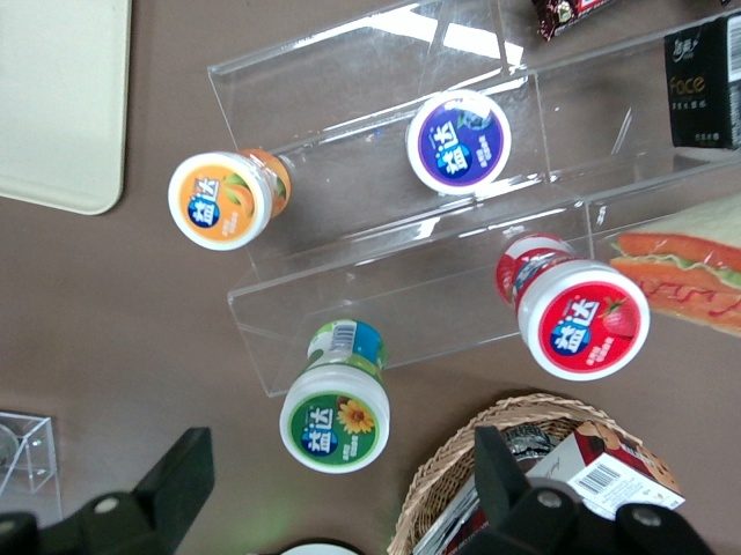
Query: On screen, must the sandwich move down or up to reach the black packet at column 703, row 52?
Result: up
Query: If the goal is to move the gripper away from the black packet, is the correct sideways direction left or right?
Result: left
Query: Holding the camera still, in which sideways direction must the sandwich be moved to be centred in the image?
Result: left
